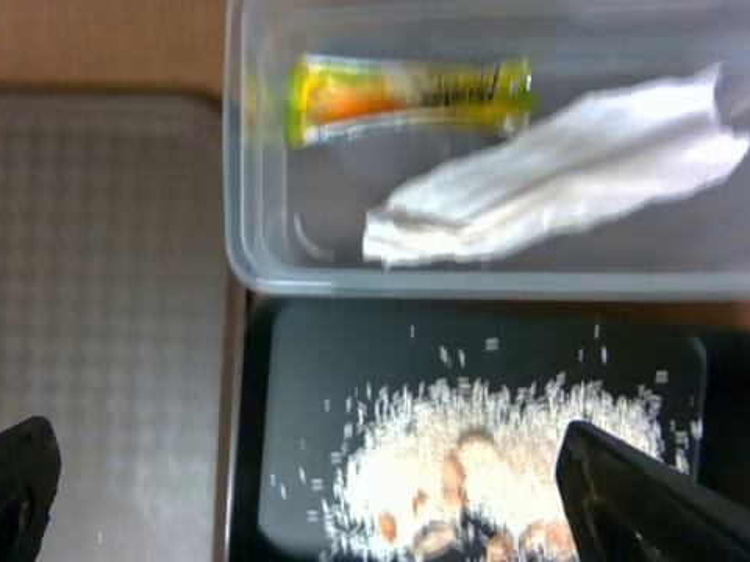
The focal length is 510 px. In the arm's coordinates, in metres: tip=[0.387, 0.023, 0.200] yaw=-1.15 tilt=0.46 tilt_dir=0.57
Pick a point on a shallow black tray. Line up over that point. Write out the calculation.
Shallow black tray: at (325, 345)
Where the gripper would land: (329, 346)
Error right in the image ≈ -0.002 m
Error up in the image ≈ 0.000 m
Image right, in the arm's axes = (cos(yaw), sin(yaw)) = (cos(-1.15), sin(-1.15)) = (0.408, -0.913)
Image up, in the arm's axes = (-sin(yaw), cos(yaw)) = (0.913, 0.408)
Move = error right · image right + error up · image up = -0.002 · (0.408, -0.913) + 0.000 · (0.913, 0.408) = (-0.001, 0.002) m
New position = tip + move = (0.387, 0.023) + (-0.001, 0.002) = (0.386, 0.025) m
Distance to move = √((-0.001)² + 0.002²) = 0.002 m
Lined up before the move (within 0.02 m)? 0.002 < 0.02, so yes
